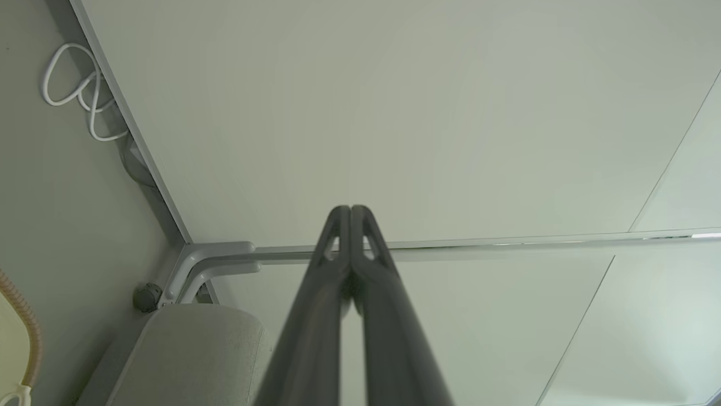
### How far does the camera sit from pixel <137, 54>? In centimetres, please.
59.9

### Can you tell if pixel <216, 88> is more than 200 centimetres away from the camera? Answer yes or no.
No

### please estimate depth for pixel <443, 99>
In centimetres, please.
66.2

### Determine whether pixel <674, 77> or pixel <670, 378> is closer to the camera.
pixel <674, 77>

